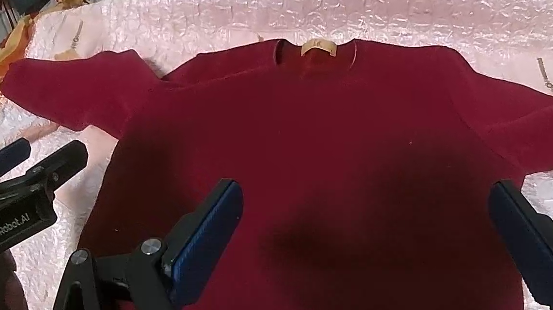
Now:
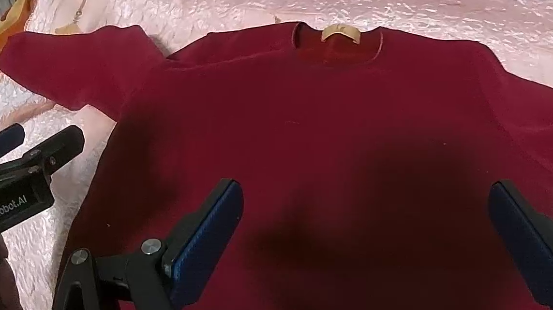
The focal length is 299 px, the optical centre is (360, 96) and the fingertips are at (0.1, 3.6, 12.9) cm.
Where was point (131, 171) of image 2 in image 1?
[135, 182]
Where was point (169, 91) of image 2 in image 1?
[165, 109]
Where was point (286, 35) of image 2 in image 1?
[268, 52]
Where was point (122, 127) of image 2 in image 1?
[124, 144]
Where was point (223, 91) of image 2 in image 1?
[212, 106]
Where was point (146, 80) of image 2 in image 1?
[144, 100]
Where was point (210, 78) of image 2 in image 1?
[200, 96]
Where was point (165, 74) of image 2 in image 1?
[161, 94]
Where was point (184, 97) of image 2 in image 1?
[178, 113]
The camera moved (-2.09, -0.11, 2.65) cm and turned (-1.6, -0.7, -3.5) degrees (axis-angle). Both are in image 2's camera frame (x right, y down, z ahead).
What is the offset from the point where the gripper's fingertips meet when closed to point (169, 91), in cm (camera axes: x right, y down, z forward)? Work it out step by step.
Match in image 1: (165, 109)
Lens distortion: too large to triangulate
Estimated depth ~ 22.1 cm
Right of the camera ~ -16.6 cm
Down from the camera ~ -0.4 cm
From the fingertips = (right, down, depth) - fingertips = (-16.6, -0.4, 22.1) - (0.1, 3.6, 12.9) = (-16.7, -4.0, 9.2) cm
Between the fingers? no
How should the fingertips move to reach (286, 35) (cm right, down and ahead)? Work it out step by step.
Match in image 1: (268, 52)
Lens distortion: too large to triangulate
Estimated depth ~ 32.9 cm
Right of the camera ~ -8.5 cm
Down from the camera ~ -7.0 cm
From the fingertips = (right, down, depth) - fingertips = (-8.5, -7.0, 32.9) - (0.1, 3.6, 12.9) = (-8.6, -10.6, 20.0) cm
Between the fingers? no
